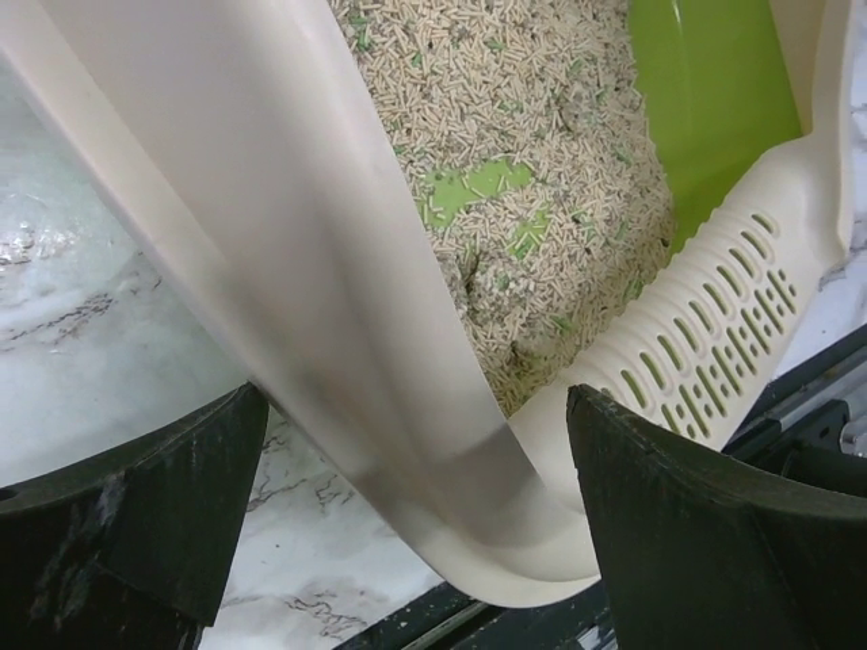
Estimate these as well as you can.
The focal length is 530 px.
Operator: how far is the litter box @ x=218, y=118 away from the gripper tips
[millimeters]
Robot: 86 mm
